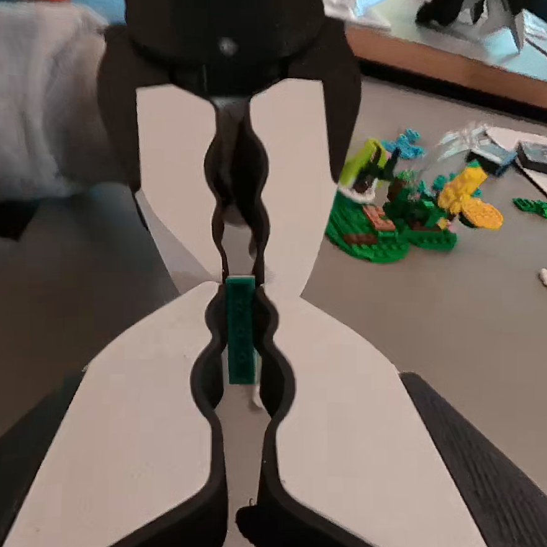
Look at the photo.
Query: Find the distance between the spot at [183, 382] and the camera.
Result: Roughly 3.5 in from the viewpoint.
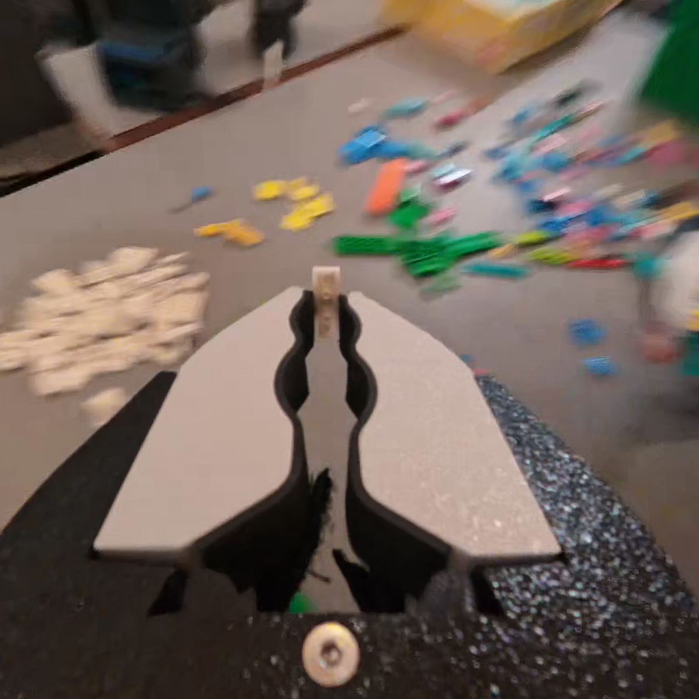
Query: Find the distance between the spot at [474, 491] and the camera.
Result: Roughly 2.9 in from the viewpoint.
